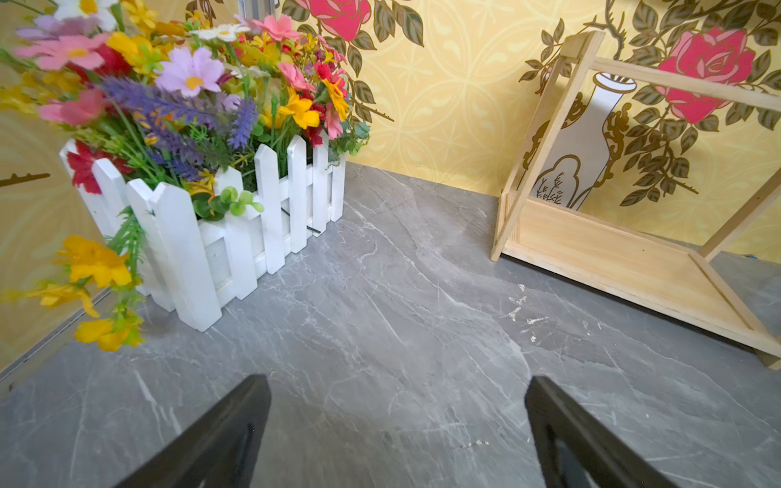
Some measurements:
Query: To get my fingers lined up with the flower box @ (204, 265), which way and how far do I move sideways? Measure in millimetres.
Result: 132 millimetres left
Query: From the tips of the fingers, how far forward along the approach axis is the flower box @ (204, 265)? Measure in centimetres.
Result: 10.0 centimetres
